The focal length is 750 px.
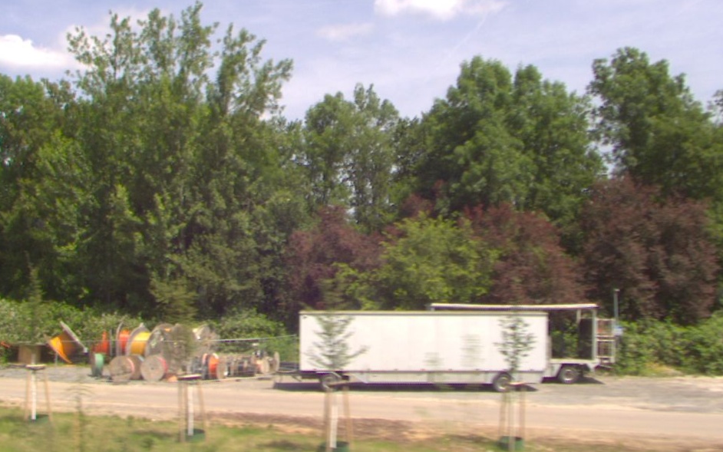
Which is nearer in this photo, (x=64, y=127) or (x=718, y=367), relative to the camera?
(x=718, y=367)

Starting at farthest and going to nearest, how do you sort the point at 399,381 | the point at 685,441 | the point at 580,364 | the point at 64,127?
the point at 64,127 → the point at 580,364 → the point at 399,381 → the point at 685,441

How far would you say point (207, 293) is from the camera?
4429 centimetres

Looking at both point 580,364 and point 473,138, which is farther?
point 473,138

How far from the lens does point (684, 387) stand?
3422 cm

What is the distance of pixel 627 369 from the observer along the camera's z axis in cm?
3807

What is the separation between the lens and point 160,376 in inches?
1359

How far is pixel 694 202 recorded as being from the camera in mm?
41232

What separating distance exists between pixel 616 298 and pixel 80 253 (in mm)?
30932

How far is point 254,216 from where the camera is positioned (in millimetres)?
46539

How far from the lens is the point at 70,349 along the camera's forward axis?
42.1m

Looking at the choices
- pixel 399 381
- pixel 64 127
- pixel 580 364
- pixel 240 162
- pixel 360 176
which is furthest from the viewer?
pixel 360 176

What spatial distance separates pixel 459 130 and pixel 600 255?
1335 centimetres

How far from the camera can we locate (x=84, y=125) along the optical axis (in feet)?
157

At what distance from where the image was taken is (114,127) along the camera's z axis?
155 ft

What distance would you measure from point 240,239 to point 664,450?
1074 inches

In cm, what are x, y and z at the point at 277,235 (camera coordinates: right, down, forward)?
(-539, 63, 4773)

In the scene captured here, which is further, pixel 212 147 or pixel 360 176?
pixel 360 176

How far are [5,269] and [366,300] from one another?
38229mm

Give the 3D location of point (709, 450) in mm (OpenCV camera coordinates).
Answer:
(9924, 6215, 21834)

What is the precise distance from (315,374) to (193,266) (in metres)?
12.3

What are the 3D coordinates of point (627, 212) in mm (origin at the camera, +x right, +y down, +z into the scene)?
(13882, -582, 40768)

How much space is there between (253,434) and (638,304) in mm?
26131
